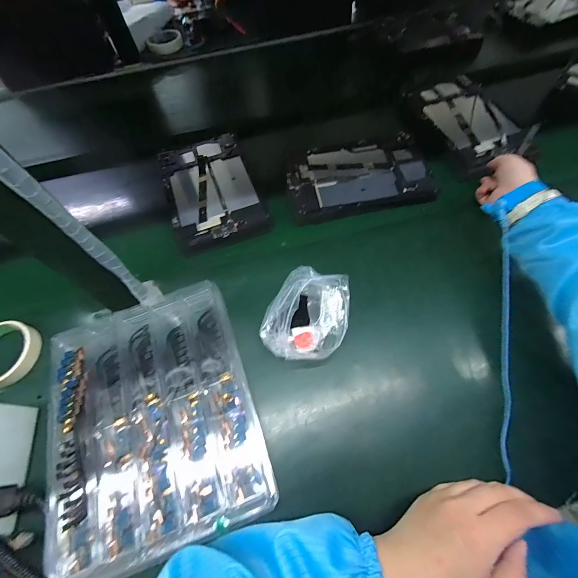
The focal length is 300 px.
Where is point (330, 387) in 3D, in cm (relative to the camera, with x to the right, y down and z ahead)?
(5.1, 12.4, 37.2)

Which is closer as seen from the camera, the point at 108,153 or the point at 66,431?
the point at 66,431

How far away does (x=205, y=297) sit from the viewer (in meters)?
0.403

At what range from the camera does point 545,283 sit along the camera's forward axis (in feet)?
1.097

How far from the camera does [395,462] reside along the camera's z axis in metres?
0.323

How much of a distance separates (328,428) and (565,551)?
0.690 feet

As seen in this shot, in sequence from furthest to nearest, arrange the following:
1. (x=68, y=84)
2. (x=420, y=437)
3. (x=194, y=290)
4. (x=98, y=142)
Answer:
(x=98, y=142) → (x=68, y=84) → (x=194, y=290) → (x=420, y=437)

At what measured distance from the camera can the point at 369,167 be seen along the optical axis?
0.522m

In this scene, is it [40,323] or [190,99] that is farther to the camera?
[40,323]

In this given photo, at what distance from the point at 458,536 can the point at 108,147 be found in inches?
45.14

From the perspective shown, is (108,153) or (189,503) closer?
(189,503)

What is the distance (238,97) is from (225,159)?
23.92 inches

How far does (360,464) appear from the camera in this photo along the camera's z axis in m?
0.325

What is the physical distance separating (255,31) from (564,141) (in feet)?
3.009

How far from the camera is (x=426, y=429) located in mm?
341

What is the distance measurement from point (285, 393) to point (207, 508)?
0.141 meters

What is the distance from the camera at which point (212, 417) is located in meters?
0.338

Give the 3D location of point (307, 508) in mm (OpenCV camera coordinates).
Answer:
(19, 226, 307)

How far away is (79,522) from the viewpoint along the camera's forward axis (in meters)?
0.302

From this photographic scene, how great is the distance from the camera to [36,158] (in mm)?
822

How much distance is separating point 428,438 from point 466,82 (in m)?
0.690

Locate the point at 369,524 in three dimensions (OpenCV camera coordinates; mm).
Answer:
(80, 233, 294)

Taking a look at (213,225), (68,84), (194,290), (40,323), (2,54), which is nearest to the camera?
(194,290)
